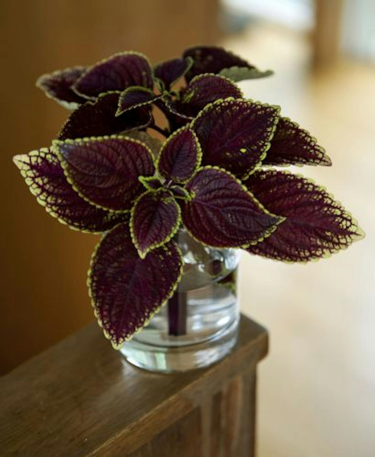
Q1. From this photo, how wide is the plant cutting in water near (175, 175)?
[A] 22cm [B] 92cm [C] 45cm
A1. A

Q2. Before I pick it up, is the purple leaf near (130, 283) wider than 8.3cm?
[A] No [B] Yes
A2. A

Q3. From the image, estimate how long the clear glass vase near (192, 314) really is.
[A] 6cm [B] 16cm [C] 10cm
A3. C

